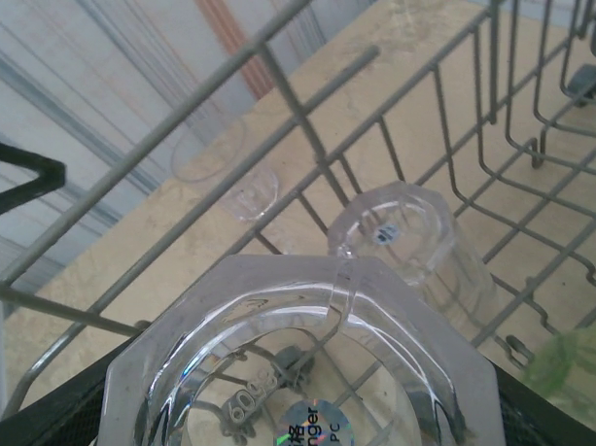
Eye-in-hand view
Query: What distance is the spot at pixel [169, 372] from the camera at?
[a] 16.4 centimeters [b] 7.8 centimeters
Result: [b] 7.8 centimeters
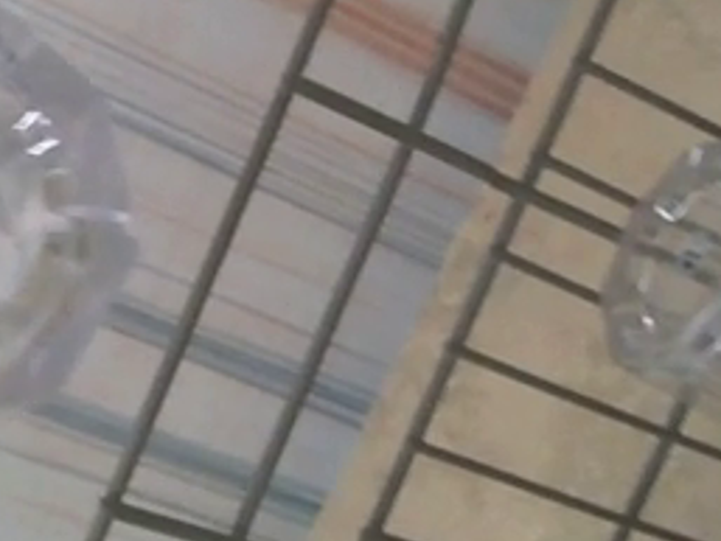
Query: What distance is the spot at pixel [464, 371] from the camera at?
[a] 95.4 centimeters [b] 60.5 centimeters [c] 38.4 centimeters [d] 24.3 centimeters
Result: [b] 60.5 centimeters
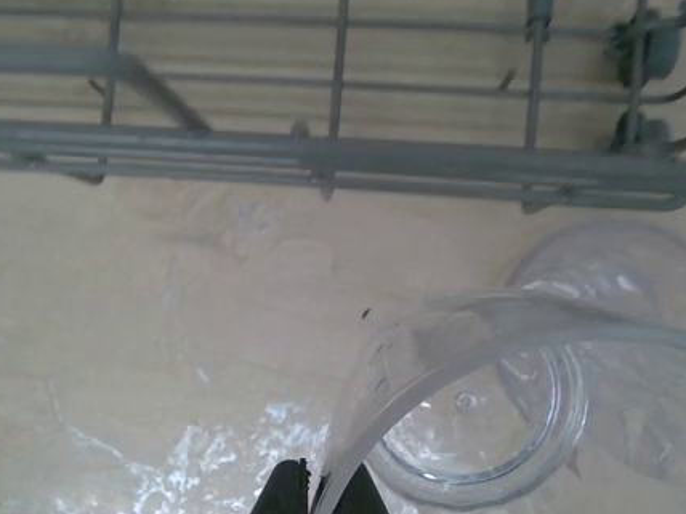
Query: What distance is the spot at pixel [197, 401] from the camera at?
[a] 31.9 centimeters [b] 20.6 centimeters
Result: [a] 31.9 centimeters
